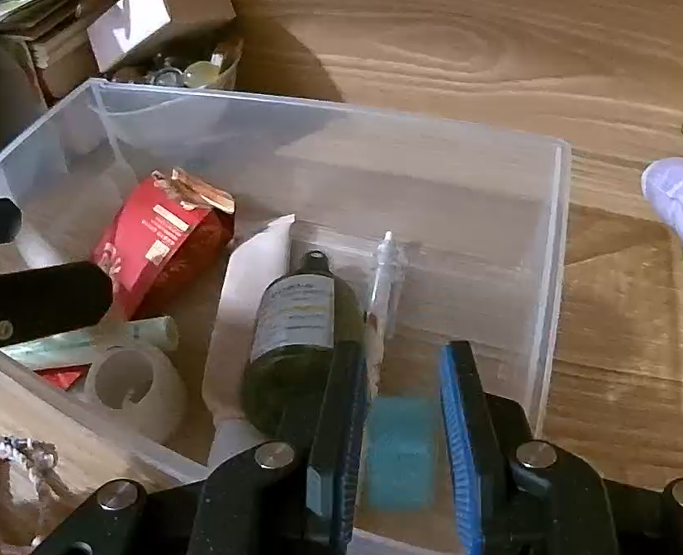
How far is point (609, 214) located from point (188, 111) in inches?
9.25

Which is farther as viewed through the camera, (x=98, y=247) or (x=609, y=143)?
(x=609, y=143)

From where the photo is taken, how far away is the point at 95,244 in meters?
0.28

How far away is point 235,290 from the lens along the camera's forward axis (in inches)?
8.95

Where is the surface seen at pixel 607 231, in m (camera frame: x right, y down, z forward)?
(0.143, -0.023, 0.249)

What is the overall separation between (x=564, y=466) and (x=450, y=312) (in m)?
0.16

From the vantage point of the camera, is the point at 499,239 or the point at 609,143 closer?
the point at 499,239

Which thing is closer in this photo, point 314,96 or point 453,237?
point 453,237

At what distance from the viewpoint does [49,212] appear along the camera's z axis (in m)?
0.25

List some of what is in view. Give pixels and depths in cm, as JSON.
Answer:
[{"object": "dark green bottle", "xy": [295, 338], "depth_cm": 15.8}]

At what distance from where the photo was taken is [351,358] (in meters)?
0.11

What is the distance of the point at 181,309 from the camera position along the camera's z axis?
23.9 cm

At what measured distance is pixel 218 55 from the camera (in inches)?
11.23

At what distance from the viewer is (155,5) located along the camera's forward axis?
0.25 m

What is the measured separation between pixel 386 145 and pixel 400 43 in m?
0.12

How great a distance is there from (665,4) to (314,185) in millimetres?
215

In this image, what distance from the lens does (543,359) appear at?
0.401 ft

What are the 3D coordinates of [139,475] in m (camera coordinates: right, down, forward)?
(-0.083, 0.081, 0.186)
